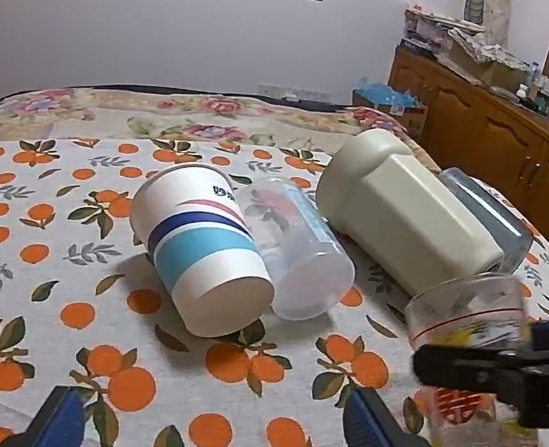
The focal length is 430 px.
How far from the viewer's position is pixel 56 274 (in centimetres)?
24.1

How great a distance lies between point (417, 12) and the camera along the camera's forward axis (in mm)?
2055

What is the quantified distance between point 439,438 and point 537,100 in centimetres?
205.4

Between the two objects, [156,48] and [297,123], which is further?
[156,48]

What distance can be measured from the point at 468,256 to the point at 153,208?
7.68 inches

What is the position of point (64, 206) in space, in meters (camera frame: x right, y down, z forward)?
(-0.160, -0.016, 0.301)

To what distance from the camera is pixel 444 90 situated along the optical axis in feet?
6.28

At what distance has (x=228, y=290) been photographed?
0.680 feet

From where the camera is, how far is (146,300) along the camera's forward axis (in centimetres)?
24.2

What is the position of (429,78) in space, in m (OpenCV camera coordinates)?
(0.809, -0.757, 2.011)

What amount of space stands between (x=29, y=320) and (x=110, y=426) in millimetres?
83

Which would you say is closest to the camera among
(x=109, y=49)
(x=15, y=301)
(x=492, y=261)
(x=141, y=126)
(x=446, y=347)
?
(x=446, y=347)

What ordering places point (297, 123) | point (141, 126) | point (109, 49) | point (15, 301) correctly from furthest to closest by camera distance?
point (109, 49) → point (297, 123) → point (141, 126) → point (15, 301)

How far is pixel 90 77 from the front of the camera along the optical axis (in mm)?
1923

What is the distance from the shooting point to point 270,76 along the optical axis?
2214 mm

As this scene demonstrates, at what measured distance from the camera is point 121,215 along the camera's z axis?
306 mm

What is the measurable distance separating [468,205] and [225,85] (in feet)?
6.60

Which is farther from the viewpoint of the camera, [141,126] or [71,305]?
[141,126]

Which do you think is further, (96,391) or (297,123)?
(297,123)

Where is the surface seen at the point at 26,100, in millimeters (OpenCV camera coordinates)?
(-740, -406, 1118)

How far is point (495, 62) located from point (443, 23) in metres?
0.40

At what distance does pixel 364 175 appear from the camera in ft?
0.98

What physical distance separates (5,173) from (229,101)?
1.16 m
